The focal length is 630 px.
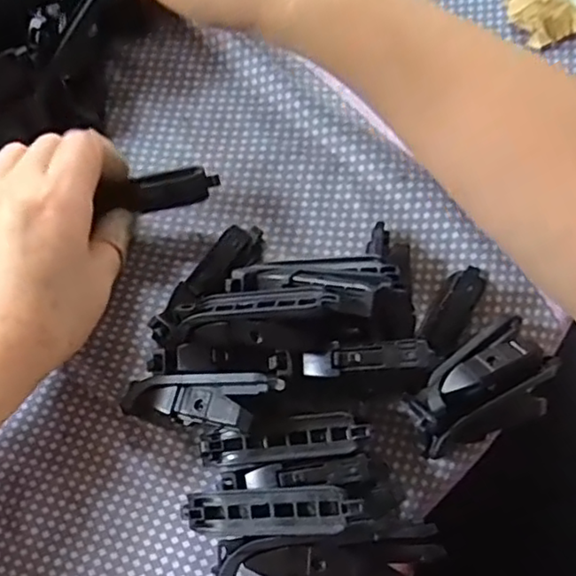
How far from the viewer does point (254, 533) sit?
0.783ft

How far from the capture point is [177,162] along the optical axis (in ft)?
1.103

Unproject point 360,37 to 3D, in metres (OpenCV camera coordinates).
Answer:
(0.028, -0.104, 0.294)

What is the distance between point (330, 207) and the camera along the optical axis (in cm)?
33.4

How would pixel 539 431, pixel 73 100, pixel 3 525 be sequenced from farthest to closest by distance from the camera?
pixel 539 431
pixel 73 100
pixel 3 525

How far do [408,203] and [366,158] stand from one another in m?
0.032

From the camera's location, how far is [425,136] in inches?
12.09

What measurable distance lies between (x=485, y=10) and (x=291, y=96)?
122mm

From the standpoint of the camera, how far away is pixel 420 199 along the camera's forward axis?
33.6cm

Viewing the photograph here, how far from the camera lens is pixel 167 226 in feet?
1.058

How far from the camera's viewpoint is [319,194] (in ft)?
1.102

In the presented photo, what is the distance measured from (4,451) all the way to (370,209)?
0.706ft

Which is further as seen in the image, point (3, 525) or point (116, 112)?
point (116, 112)

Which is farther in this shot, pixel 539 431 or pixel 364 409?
pixel 539 431

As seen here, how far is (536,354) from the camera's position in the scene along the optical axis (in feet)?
0.961

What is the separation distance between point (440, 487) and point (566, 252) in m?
0.115

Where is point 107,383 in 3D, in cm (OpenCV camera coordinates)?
(-8.6, 4.5, 28.7)

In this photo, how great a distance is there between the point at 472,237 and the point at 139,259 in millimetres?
165

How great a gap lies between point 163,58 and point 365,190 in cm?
13.2

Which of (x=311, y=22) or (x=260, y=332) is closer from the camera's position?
(x=260, y=332)

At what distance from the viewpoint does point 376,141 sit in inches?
13.45

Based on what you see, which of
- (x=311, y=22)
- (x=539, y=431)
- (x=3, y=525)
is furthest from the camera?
(x=539, y=431)

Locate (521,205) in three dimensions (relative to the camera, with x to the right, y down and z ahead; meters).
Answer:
(0.098, -0.033, 0.293)
